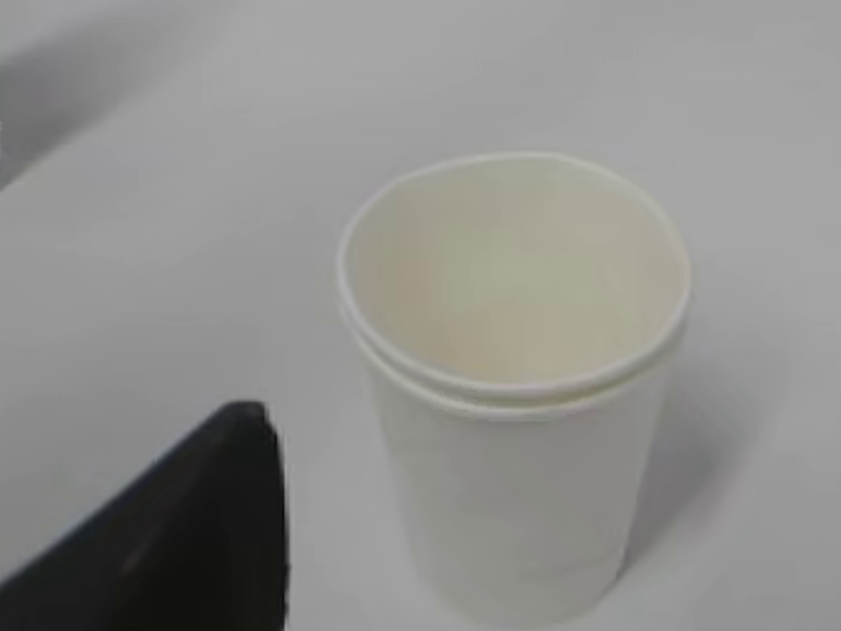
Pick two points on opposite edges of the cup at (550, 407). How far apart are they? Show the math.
True span ≈ 10.9 cm
Edges: (478, 158), (603, 589)
Apparent span = √((603 - 478)² + (589 - 158)²) = 449 px
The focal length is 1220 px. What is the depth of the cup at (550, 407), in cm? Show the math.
Distance from the camera = focal length × true span / apparent span = 1220 × 10.9 / 449 = 29.6 cm
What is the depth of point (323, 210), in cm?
42.4
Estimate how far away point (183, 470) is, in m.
0.10
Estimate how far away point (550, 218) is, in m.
0.30
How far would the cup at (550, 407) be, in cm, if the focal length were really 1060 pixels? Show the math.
Distance from the camera = focal length × true span / apparent span = 1060 × 10.9 / 449 = 25.7 cm
